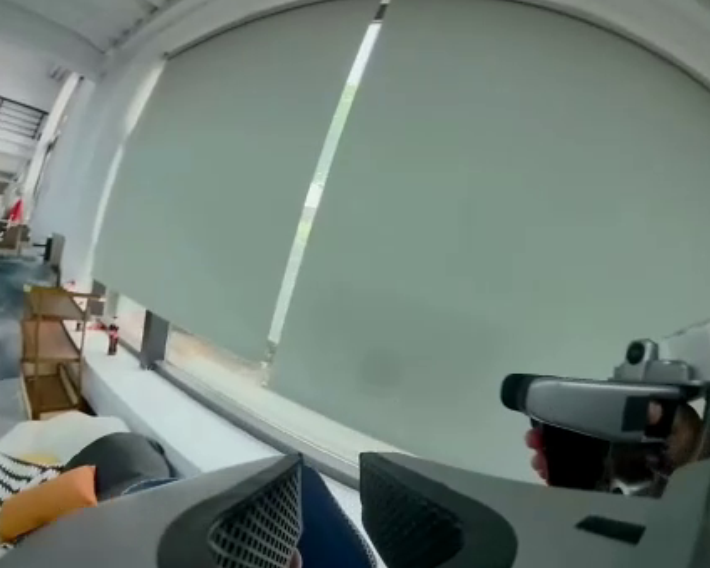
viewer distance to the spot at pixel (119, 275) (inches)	44.2
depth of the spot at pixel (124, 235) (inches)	45.3
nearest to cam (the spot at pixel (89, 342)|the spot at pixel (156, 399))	spot at pixel (156, 399)
